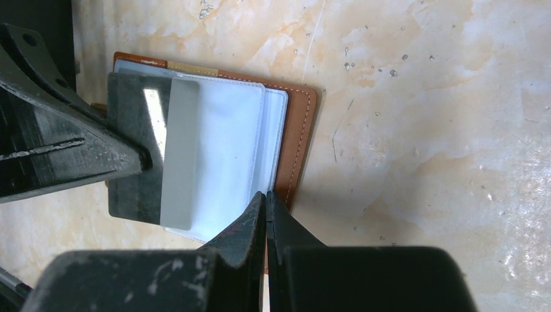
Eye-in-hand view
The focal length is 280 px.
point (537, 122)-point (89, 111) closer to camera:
point (537, 122)
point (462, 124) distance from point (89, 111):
194 millimetres
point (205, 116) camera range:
158 millimetres
